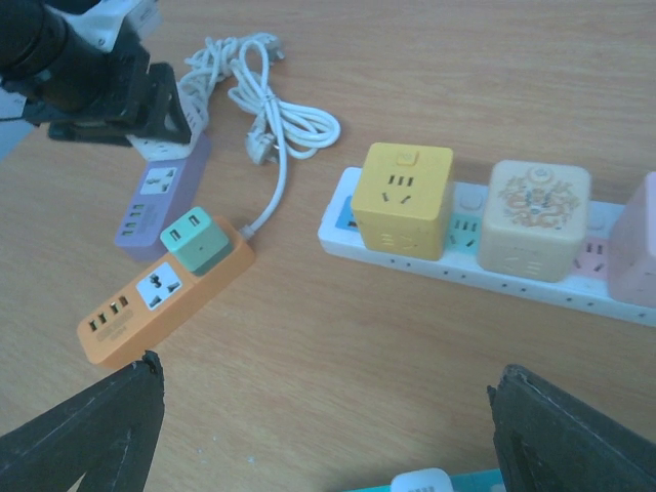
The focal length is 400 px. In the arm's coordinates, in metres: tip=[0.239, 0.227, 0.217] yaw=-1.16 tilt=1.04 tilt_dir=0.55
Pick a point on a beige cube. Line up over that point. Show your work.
Beige cube: at (534, 218)
Going straight down, the gripper lands at: (403, 460)
Offset right in the picture: about 0.095 m
Offset up in the picture: about 0.116 m
Picture right, in the arm's axes = (cos(yaw), sin(yaw)) = (cos(-1.16), sin(-1.16)) = (0.399, -0.917)
Picture up, in the arm's axes = (-sin(yaw), cos(yaw)) = (0.917, 0.399)
Move = offset right * picture right + offset up * picture up = 0.095 * (0.399, -0.917) + 0.116 * (0.917, 0.399) = (0.144, -0.041) m
Target = tip + move = (0.239, 0.227) + (0.144, -0.041) = (0.383, 0.186) m
Distance to move = sqrt(0.144^2 + (-0.041)^2) = 0.150 m
Already lined up (within 0.02 m)? 0.150 >= 0.02, so no
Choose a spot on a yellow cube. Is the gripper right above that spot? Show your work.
Yellow cube: at (402, 196)
Going straight down, the gripper lands at: (403, 460)
Offset right in the picture: about 0.022 m
Offset up in the picture: about 0.145 m
Picture right, in the arm's axes = (cos(yaw), sin(yaw)) = (cos(-1.16), sin(-1.16)) = (0.399, -0.917)
Picture up, in the arm's axes = (-sin(yaw), cos(yaw)) = (0.917, 0.399)
Move = offset right * picture right + offset up * picture up = 0.022 * (0.399, -0.917) + 0.145 * (0.917, 0.399) = (0.142, 0.038) m
Target = tip + move = (0.239, 0.227) + (0.142, 0.038) = (0.381, 0.265) m
Distance to move = sqrt(0.142^2 + 0.038^2) = 0.147 m
Lined up (within 0.02 m)? 0.147 >= 0.02, so no
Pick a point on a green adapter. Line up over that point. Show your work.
Green adapter: at (196, 238)
Going straight down, the gripper lands at: (403, 460)
Offset right in the picture: about -0.136 m
Offset up in the picture: about 0.148 m
Picture right, in the arm's axes = (cos(yaw), sin(yaw)) = (cos(-1.16), sin(-1.16)) = (0.399, -0.917)
Picture up, in the arm's axes = (-sin(yaw), cos(yaw)) = (0.917, 0.399)
Move = offset right * picture right + offset up * picture up = -0.136 * (0.399, -0.917) + 0.148 * (0.917, 0.399) = (0.081, 0.184) m
Target = tip + move = (0.239, 0.227) + (0.081, 0.184) = (0.320, 0.411) m
Distance to move = sqrt(0.081^2 + 0.184^2) = 0.201 m
Already lined up (within 0.02 m)? 0.201 >= 0.02, so no
